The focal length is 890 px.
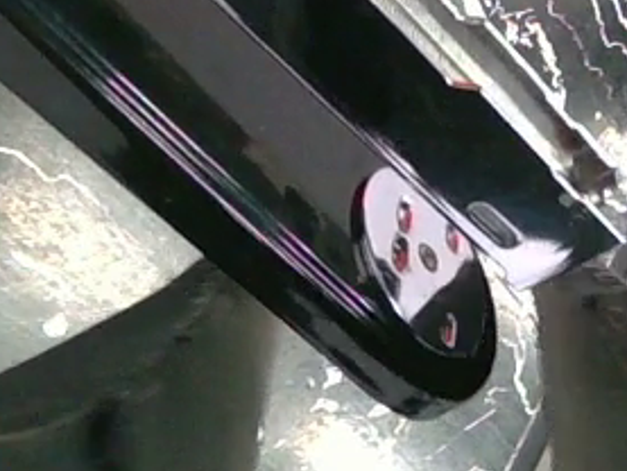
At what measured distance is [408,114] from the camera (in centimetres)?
9.8

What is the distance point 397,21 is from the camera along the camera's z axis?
0.305ft

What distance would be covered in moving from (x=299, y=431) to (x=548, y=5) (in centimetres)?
19.6

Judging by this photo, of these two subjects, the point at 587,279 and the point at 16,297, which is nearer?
the point at 587,279

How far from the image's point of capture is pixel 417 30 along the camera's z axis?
94 millimetres

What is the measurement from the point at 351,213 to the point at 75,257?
15.9cm

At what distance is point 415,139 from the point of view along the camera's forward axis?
0.100 meters

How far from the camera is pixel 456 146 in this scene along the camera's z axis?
10.1cm

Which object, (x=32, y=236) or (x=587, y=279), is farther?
(x=32, y=236)

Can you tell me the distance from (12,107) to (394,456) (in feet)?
0.597

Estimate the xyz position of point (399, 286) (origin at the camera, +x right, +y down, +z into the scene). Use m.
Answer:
(0.011, 0.006, 0.108)

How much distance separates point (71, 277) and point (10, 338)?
2.1 centimetres

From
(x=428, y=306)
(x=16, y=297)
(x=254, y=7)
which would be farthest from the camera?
(x=16, y=297)

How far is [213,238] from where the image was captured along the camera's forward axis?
0.102 meters

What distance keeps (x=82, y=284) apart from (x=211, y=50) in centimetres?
16.7

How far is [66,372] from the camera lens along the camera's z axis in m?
0.089

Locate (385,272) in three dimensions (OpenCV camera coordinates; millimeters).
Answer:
(9, 4, 107)

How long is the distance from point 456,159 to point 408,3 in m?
0.019

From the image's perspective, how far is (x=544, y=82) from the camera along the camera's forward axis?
356 mm

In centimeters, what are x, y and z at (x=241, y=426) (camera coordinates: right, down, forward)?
(-0.9, 2.5, 12.1)

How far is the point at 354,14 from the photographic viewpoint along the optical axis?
0.300ft

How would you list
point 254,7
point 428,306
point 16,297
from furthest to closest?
1. point 16,297
2. point 428,306
3. point 254,7

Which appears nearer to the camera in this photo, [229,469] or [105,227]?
[229,469]
